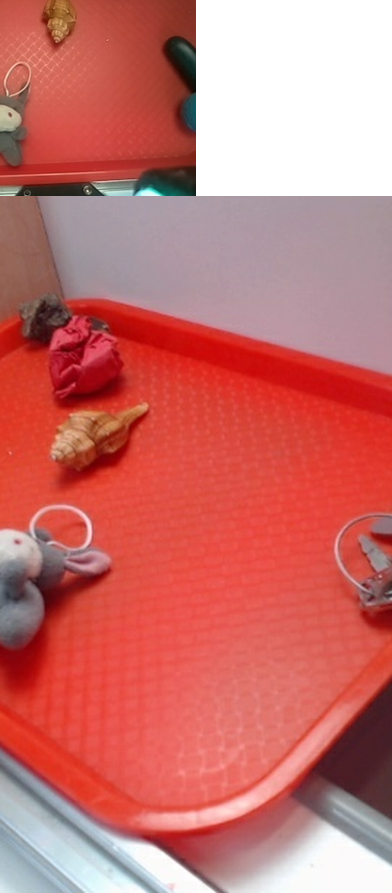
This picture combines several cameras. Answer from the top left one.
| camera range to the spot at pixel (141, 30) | 318 mm |
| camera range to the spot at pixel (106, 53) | 306 mm |
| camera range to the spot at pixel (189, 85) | 321 mm |
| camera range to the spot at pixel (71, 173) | 263 mm |
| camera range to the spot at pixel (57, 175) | 260 mm |
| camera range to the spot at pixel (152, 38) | 320 mm |
